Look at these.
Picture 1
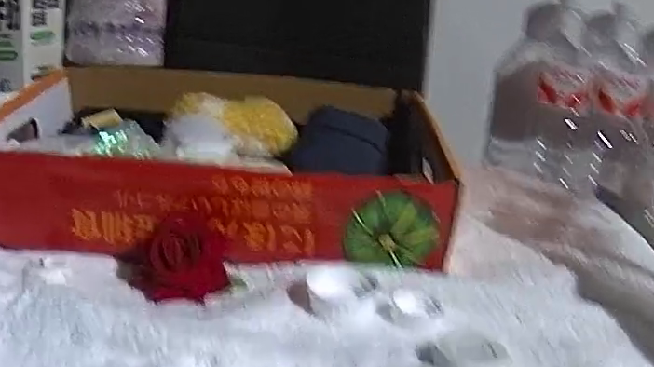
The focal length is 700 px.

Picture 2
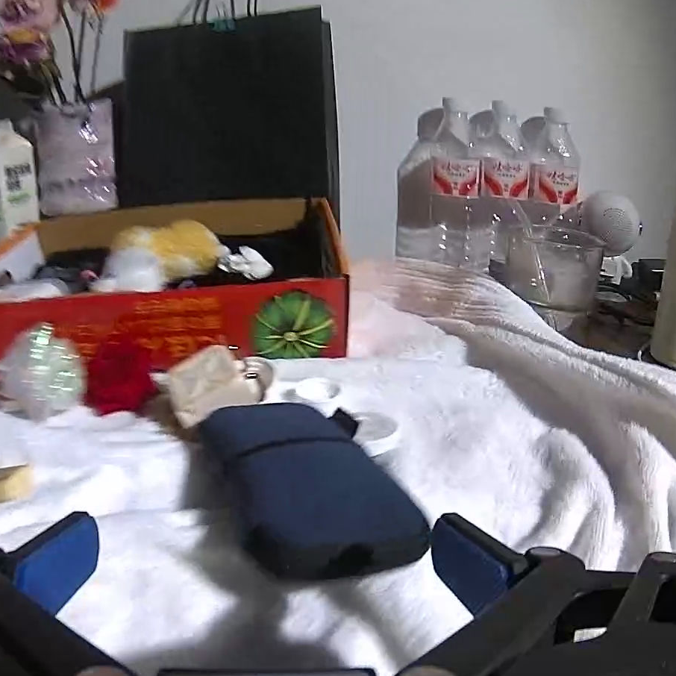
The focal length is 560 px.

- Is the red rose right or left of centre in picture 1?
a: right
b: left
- b
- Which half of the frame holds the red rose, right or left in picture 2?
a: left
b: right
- a
